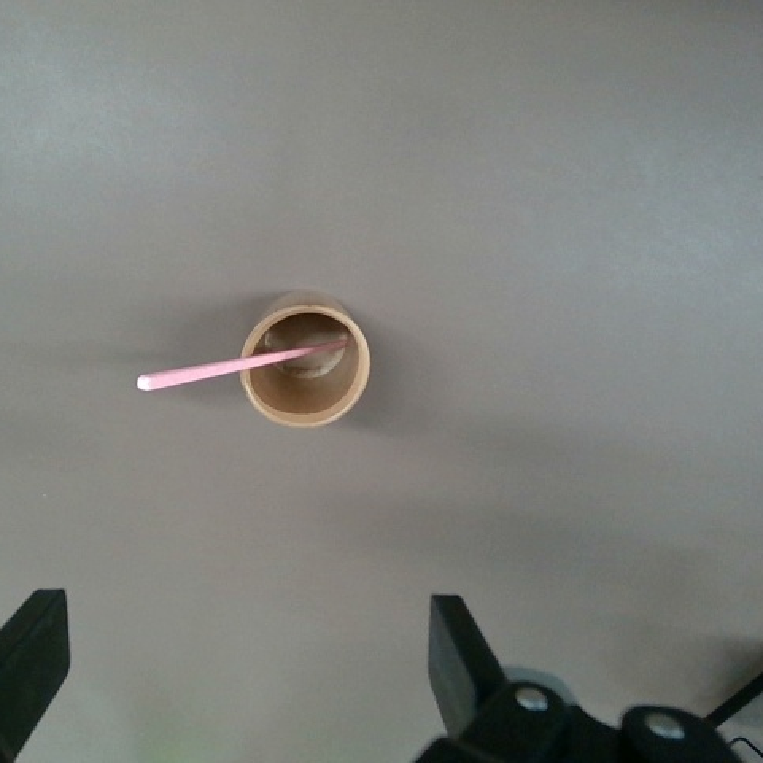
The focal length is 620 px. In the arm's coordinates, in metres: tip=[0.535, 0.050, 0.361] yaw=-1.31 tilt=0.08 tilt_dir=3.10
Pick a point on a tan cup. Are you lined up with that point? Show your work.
Tan cup: pixel (310, 390)
Where the gripper would land: (285, 389)
Offset right in the image ≈ 0.019 m
Offset up in the image ≈ -0.005 m
Image right, in the arm's axes = (cos(yaw), sin(yaw)) = (cos(-1.31), sin(-1.31)) = (0.258, -0.966)
Image up, in the arm's axes = (-sin(yaw), cos(yaw)) = (0.966, 0.258)
Move = offset right × image right + offset up × image up = 0.019 × (0.258, -0.966) + (-0.005) × (0.966, 0.258) = (0.000, -0.020) m
Goal = tip + move = (0.535, 0.050) + (0.000, -0.020) = (0.535, 0.030) m
Distance to move = √(0.000² + (-0.020)²) = 0.02000 m
Lined up (within 0.02 m)? 0.02000 ≥ 0.02, so no
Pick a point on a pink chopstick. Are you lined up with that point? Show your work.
Pink chopstick: pixel (161, 380)
Where the gripper would land: (285, 389)
Offset right in the image ≈ -0.060 m
Offset up in the image ≈ 0.032 m
Image right, in the arm's axes = (cos(yaw), sin(yaw)) = (cos(-1.31), sin(-1.31)) = (0.258, -0.966)
Image up, in the arm's axes = (-sin(yaw), cos(yaw)) = (0.966, 0.258)
Move = offset right × image right + offset up × image up = -0.060 × (0.258, -0.966) + 0.032 × (0.966, 0.258) = (0.015, 0.066) m
Goal = tip + move = (0.535, 0.050) + (0.015, 0.066) = (0.550, 0.116) m
Distance to move = √(0.015² + 0.066²) = 0.068 m
Lined up (within 0.02 m)? 0.068 ≥ 0.02, so no
